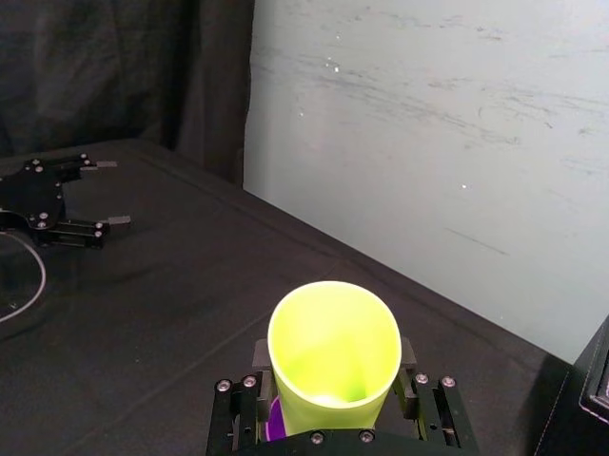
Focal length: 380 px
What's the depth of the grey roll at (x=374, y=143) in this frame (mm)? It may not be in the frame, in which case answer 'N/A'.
N/A
Determine whether the yellow-green cup at (x=333, y=356) is located at a distance greater than 300 mm from the camera. It may not be in the frame, in which case answer 'N/A'.
no
